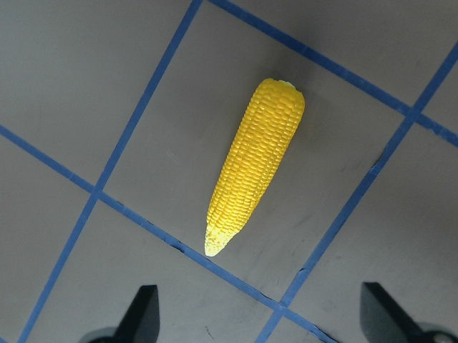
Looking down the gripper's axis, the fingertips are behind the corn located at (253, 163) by 142mm.
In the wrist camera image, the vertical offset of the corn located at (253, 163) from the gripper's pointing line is 51mm up.
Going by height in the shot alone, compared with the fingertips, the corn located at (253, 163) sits higher.
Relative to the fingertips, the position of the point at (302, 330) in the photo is lower.
